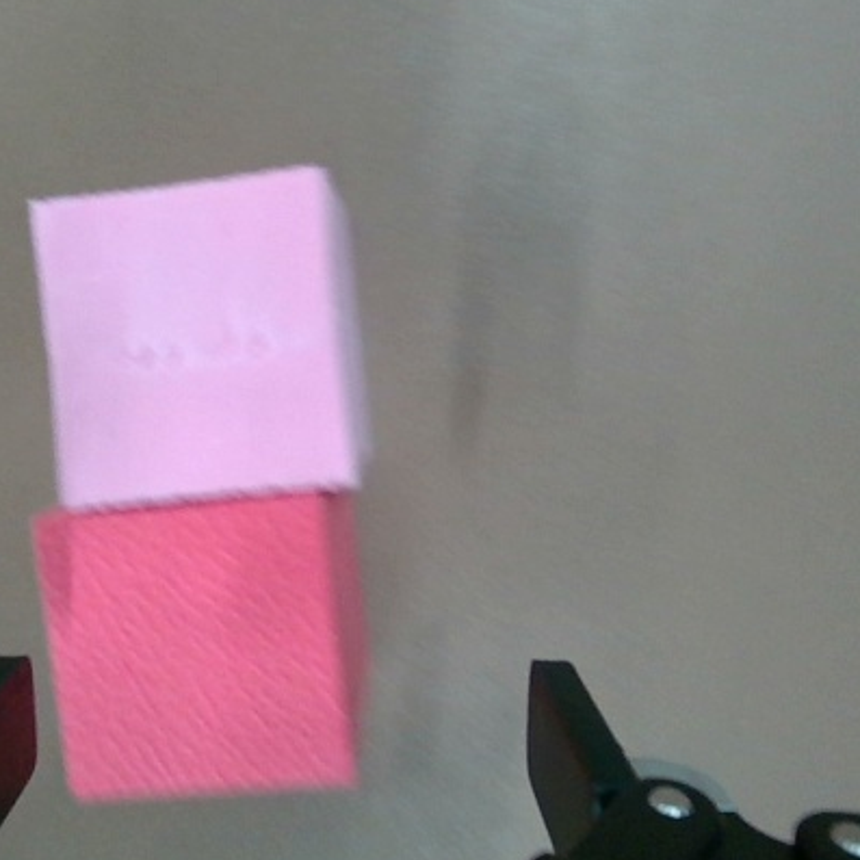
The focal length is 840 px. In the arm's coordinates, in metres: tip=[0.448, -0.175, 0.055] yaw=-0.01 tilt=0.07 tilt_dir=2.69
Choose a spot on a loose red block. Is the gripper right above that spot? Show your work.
Loose red block: at (198, 646)
Going straight down, the gripper lands at: (283, 700)
Gap right in the image ≈ -0.017 m
Gap up in the image ≈ 0.011 m
Image right, in the arm's axes = (cos(yaw), sin(yaw)) = (cos(-0.01), sin(-0.01)) = (1.000, -0.010)
Image up, in the arm's axes = (-sin(yaw), cos(yaw)) = (0.010, 1.000)
Move = gap right · image right + gap up · image up = -0.017 · (1.000, -0.010) + 0.011 · (0.010, 1.000) = (-0.017, 0.011) m
New position = tip + move = (0.448, -0.175) + (-0.017, 0.011) = (0.431, -0.164) m
Length of the move = √((-0.017)² + 0.011²) = 0.02025 m
Lined up (within 0.02 m)? 0.02025 ≥ 0.02, so no
